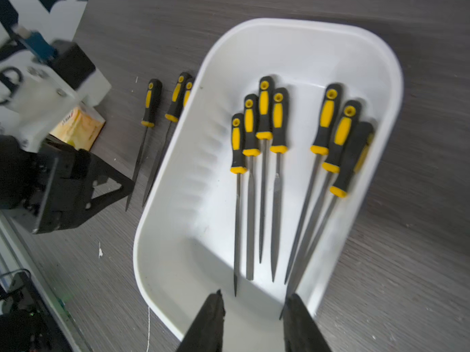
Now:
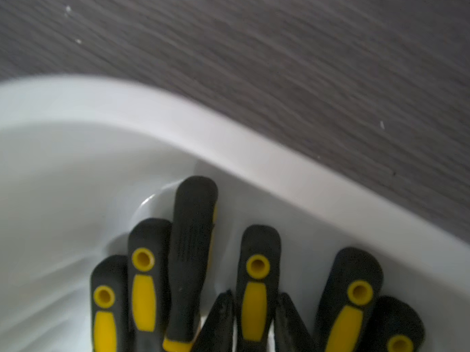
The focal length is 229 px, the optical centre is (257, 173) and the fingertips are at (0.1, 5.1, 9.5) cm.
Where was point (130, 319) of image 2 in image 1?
[244, 128]
